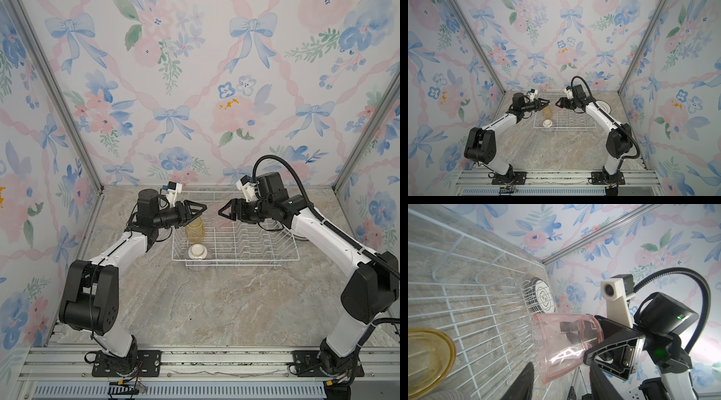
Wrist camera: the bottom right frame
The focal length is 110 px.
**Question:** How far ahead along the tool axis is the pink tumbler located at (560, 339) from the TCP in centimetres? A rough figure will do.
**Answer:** 4

